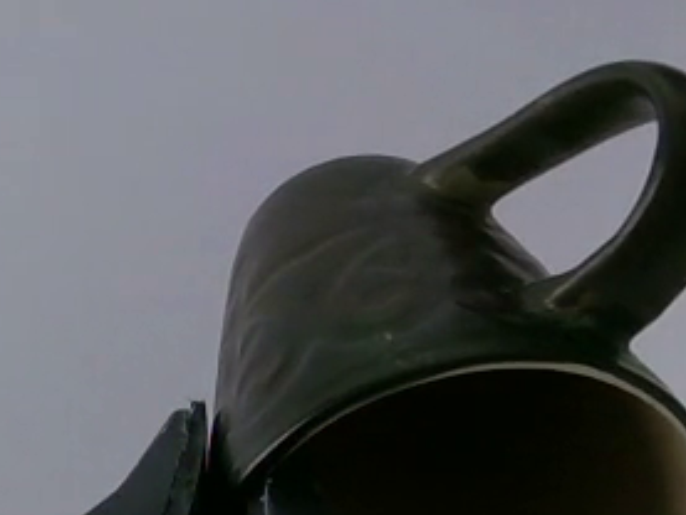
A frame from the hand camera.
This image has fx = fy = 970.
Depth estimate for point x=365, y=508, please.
roughly 15.8 cm
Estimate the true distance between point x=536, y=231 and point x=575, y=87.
roughly 57.5 cm
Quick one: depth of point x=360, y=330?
roughly 12.1 cm
